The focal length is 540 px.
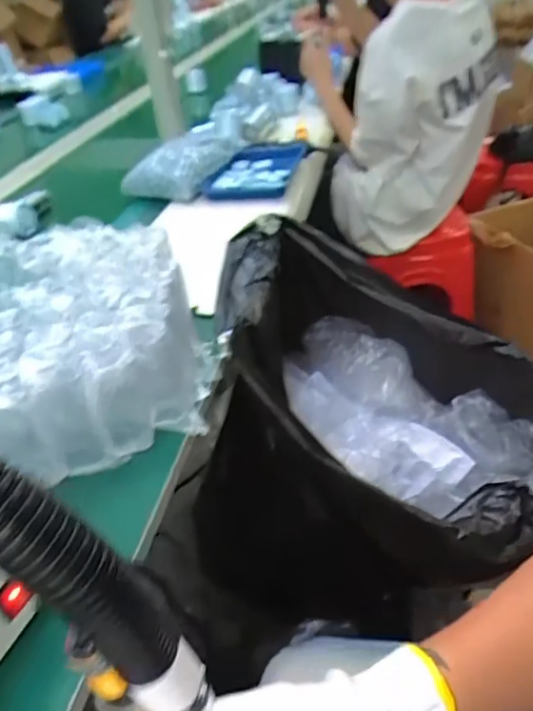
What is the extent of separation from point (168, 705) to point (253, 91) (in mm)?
1371

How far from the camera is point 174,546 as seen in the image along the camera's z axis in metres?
1.186

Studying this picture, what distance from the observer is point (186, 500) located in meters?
1.249

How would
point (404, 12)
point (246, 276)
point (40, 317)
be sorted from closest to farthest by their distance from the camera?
1. point (40, 317)
2. point (246, 276)
3. point (404, 12)

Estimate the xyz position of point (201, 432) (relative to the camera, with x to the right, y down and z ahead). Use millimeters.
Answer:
(-63, 74, 522)

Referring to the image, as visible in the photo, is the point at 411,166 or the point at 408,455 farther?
the point at 411,166

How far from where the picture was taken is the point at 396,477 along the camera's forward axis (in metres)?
0.788

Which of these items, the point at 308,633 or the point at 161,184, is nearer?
the point at 308,633

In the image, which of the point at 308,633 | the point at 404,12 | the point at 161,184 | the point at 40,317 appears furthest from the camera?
the point at 404,12

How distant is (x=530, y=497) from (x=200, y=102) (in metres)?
1.562

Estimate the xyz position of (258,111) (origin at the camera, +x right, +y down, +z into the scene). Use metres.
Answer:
(-0.020, -0.602, 1.341)

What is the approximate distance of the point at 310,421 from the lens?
2.483ft

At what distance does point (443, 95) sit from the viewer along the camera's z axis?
1166 mm

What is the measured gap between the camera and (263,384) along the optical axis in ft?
2.041

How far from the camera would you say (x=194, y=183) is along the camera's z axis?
978 mm

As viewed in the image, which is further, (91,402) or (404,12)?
(404,12)

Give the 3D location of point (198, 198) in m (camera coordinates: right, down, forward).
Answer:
(-0.121, -0.279, 0.970)

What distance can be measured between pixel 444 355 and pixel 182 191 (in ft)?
1.779

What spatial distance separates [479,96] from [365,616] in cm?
112.6

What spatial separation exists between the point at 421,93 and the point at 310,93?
0.431 m

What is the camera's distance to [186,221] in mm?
989

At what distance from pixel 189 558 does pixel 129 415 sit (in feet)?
2.520

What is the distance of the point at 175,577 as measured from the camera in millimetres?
1165
